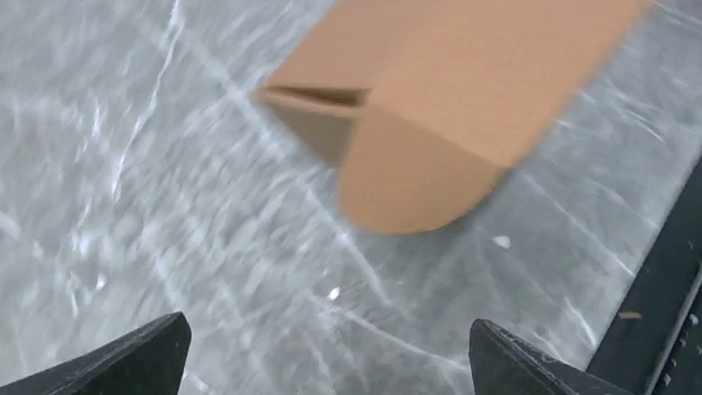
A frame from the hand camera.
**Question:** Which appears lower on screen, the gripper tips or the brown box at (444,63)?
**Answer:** the gripper tips

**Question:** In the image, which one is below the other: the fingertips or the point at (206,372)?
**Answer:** the point at (206,372)

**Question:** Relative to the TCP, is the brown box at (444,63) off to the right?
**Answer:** yes

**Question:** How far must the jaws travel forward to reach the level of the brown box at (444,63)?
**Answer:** about 0.077 meters

